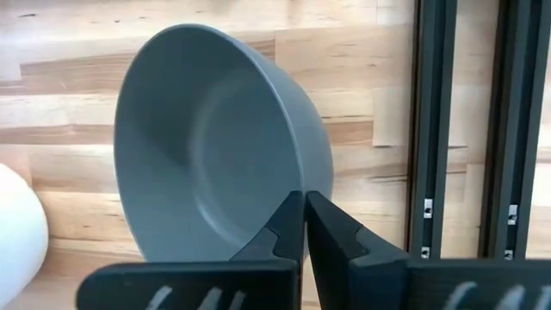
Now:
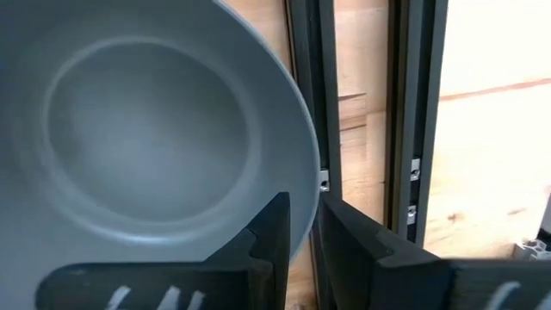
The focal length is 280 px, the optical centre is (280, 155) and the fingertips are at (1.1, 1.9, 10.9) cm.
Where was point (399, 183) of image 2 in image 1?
[495, 227]
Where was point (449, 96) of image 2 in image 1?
[546, 160]
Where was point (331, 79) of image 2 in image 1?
[444, 130]
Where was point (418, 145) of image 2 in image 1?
[516, 192]
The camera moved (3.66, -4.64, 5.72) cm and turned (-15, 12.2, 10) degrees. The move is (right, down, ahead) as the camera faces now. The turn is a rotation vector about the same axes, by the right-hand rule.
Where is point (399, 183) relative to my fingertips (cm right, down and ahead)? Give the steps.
In image 1: (495, 227)
Lens distortion: small
Without the rotation = (495, 227) rotated by (15, -12.2, -10) degrees = (412, 120)
Parallax in y = 120 - 183 = -63 px
Pixels from centre = 120 - 155 = -35 px
Depth = (focal length * move down - pixels from centre * move ahead) / parallax = (280 * (-4.64) - (-35) * 5.72) / (-63) = (-1299.2 - (-200.2)) / (-63) = -1099 / (-63) = 17.4 cm
Right of the camera = (x - centre x) * depth / focal length = (399 - 280) * 17.4 / 280 = 7.4 cm
Down from the camera = (y - centre y) * depth / focal length = (183 - 155) * 17.4 / 280 = 1.7 cm
From the fingertips = (right, down, depth) - fingertips = (7.4, 1.7, 17.4) - (1.1, 1.9, 10.9) = (6.3, -0.2, 6.5) cm
Between the fingers? no
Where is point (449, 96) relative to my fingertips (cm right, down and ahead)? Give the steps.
In image 1: (546, 160)
Lens distortion: small
Without the rotation = (546, 160) rotated by (15, -12.2, -10) degrees = (451, 53)
Parallax in y = 53 - 96 = -43 px
Pixels from centre = 53 - 155 = -102 px
Depth = (focal length * move down - pixels from centre * move ahead) / parallax = (280 * (-4.64) - (-102) * 5.72) / (-43) = (-1299.2 - (-583.44)) / (-43) = -715.76 / (-43) = 16.6 cm
Right of the camera = (x - centre x) * depth / focal length = (449 - 280) * 16.6 / 280 = 10.0 cm
Down from the camera = (y - centre y) * depth / focal length = (96 - 155) * 16.6 / 280 = -3.5 cm
From the fingertips = (right, down, depth) - fingertips = (10.0, -3.5, 16.6) - (1.1, 1.9, 10.9) = (8.9, -5.4, 5.7) cm
Between the fingers? no
